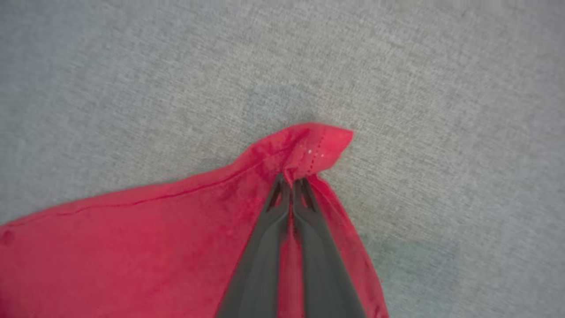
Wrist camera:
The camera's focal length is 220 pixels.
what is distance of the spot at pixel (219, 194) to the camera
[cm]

10.1 cm.

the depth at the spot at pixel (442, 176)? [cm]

10.0 cm.

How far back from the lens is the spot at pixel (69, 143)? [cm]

10.3 cm.

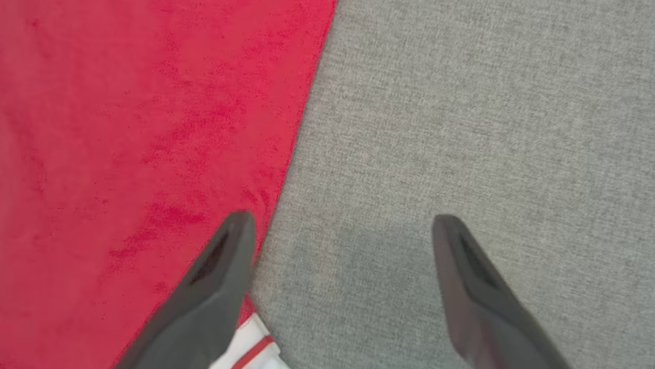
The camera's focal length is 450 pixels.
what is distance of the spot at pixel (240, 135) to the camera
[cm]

19.9 cm.

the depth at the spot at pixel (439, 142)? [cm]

19.0 cm.

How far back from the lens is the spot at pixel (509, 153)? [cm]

18.7 cm.

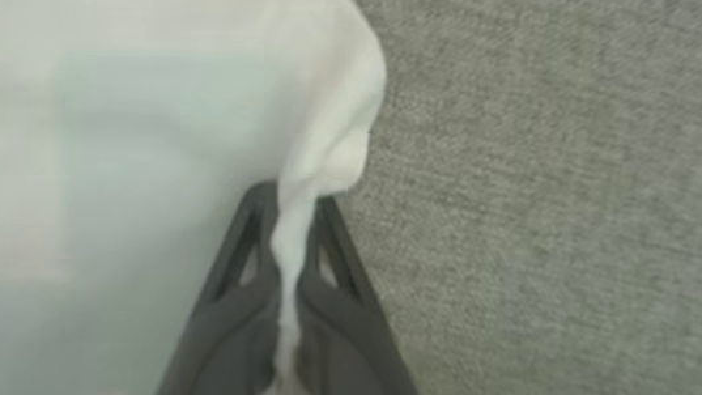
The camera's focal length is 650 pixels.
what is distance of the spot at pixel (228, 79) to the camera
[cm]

9.0 cm.

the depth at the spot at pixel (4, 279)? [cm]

8.7 cm.

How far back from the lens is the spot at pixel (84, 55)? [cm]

8.5 cm.

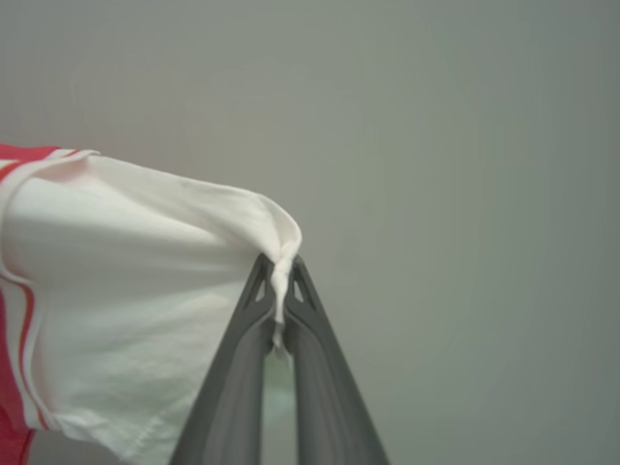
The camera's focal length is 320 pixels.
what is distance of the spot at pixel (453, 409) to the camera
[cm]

34.0 cm.

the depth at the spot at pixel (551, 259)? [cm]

28.0 cm.

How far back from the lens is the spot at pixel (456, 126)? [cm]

23.0 cm.

